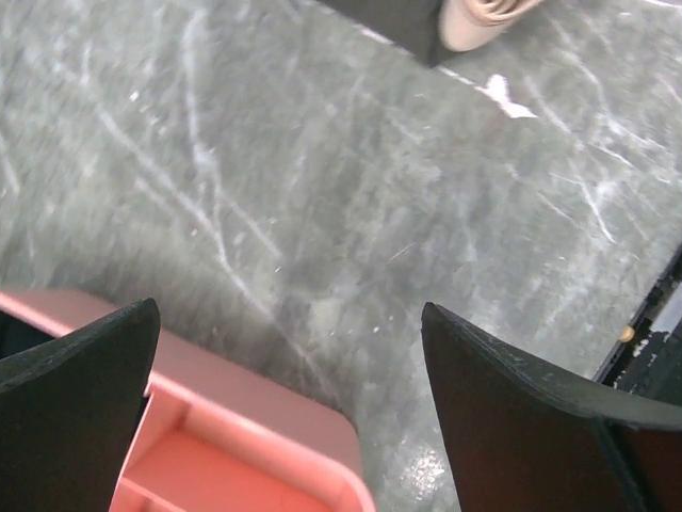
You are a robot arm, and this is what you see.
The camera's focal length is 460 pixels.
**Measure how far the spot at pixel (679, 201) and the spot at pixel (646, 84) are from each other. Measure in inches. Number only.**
2.6

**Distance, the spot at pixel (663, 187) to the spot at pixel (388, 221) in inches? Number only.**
5.9

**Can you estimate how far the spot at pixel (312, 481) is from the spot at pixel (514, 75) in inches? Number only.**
10.4

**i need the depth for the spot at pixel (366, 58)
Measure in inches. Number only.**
10.8

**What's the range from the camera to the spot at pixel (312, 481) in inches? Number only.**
10.8

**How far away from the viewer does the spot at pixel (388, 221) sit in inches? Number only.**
10.8

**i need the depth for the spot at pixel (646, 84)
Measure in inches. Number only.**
10.4

